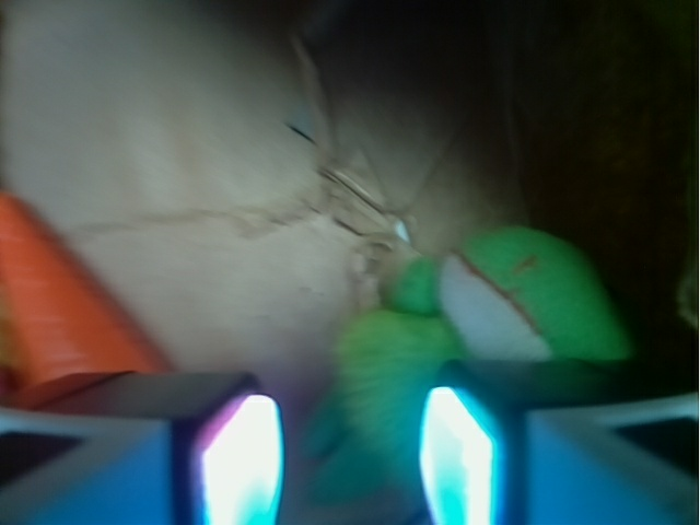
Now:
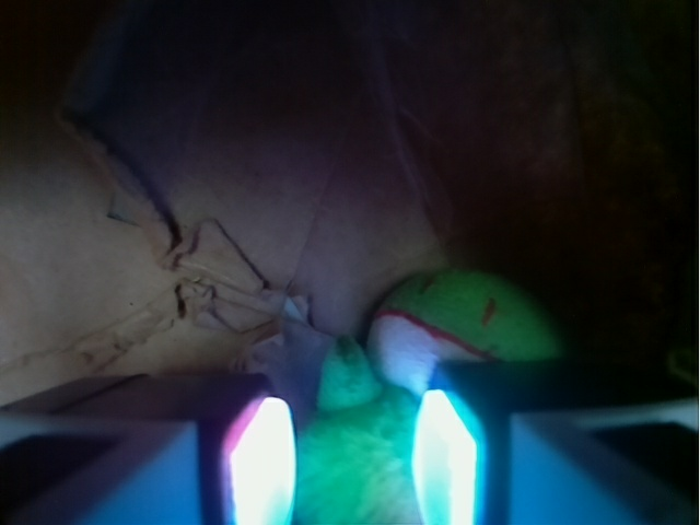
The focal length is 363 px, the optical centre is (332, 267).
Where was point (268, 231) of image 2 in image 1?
[399, 166]
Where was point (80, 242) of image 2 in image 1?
[264, 139]
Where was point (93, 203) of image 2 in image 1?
[281, 114]
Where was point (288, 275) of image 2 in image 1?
[406, 202]
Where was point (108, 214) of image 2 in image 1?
[291, 126]
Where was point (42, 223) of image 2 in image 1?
[240, 118]
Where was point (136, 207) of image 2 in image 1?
[311, 125]
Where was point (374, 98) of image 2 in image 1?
[498, 91]
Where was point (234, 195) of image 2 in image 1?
[382, 134]
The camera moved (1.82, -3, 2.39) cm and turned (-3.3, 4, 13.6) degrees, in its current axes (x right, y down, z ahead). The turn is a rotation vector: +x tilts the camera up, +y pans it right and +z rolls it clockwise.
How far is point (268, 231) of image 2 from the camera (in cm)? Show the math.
In image 1: (399, 166)
Lens distortion: small
Corrected for the turn = (399, 166) rotated by (3.3, -4, -13.6) degrees = (346, 134)
Shift in y = 134 − 231 = -97 px
Pixels from centre = 134 − 267 = -133 px
Depth = (focal length × move down − pixels from centre × move ahead) ÷ shift = (363 × (-3) − (-133) × 2.39) ÷ (-97) = (-1089 − (-317.87)) ÷ (-97) = -771.13 ÷ (-97) = 7.9 cm
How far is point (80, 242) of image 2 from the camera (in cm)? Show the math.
In image 1: (264, 139)
Lens distortion: too large to triangulate
Depth by eye ≈ 7.3 cm
